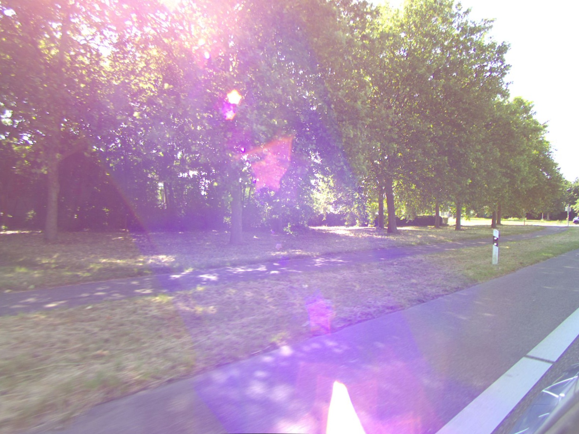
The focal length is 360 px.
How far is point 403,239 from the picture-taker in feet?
68.9

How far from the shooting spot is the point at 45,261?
11.5 meters

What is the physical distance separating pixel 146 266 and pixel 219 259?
2.73m

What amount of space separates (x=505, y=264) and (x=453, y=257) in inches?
79.5

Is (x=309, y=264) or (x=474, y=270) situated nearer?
(x=474, y=270)

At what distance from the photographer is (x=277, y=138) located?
46.4 feet

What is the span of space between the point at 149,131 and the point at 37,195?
15.4 m

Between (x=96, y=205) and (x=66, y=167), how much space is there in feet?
10.2

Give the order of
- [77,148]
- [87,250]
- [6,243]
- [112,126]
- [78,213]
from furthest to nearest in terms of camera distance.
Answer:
[78,213] → [77,148] → [6,243] → [87,250] → [112,126]

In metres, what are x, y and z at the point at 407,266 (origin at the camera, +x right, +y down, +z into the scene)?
(3.23, 1.32, 10.18)

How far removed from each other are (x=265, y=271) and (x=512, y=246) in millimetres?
13047

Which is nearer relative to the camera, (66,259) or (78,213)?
(66,259)

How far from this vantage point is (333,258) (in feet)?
42.0

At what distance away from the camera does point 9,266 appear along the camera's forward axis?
9.28m

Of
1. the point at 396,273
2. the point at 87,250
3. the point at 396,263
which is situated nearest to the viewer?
the point at 396,273

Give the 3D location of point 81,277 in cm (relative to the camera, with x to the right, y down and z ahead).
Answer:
(-489, 138, 816)

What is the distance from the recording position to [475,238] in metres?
24.4

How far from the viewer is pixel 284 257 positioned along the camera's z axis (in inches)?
488

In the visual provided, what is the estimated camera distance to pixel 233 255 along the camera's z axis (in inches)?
525

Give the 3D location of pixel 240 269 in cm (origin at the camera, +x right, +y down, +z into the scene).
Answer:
(-139, 142, 1005)

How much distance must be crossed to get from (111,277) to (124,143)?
16.7 meters

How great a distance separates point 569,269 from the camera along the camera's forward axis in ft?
34.5

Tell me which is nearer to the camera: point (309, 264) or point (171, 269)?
point (171, 269)
